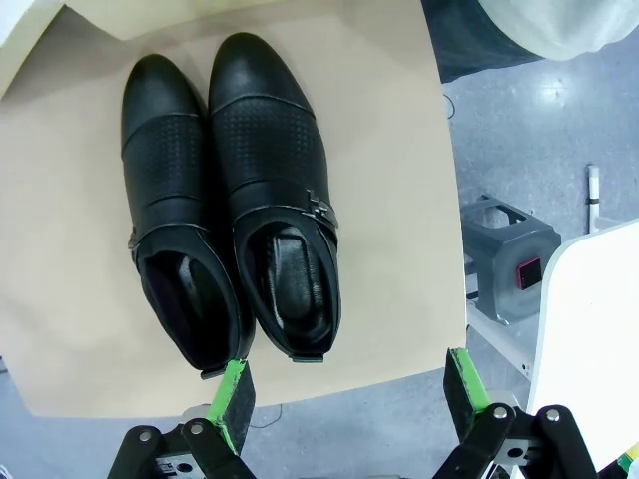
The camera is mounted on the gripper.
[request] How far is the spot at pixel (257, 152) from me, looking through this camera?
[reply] 25.9 cm.
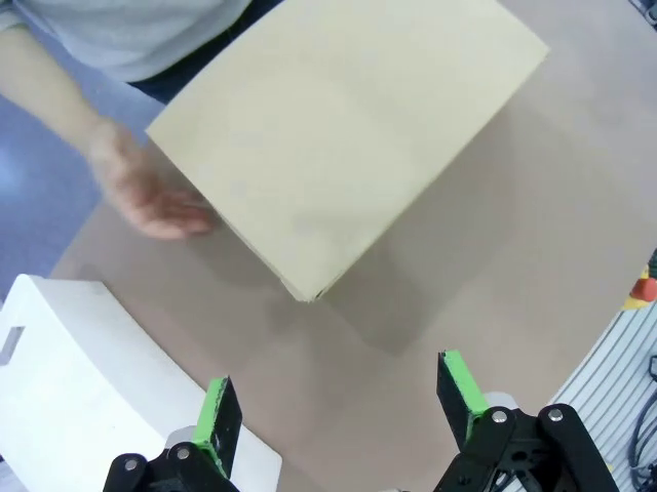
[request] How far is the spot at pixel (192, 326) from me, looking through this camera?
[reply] 40.5 cm.
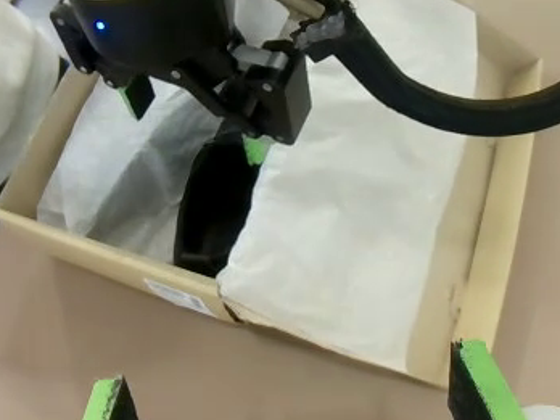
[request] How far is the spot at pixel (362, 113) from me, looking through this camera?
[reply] 44.0 cm.
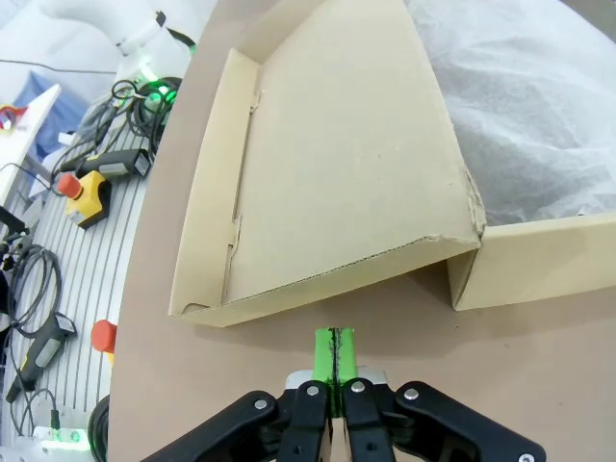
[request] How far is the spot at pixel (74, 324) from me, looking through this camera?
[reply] 47.7 cm.
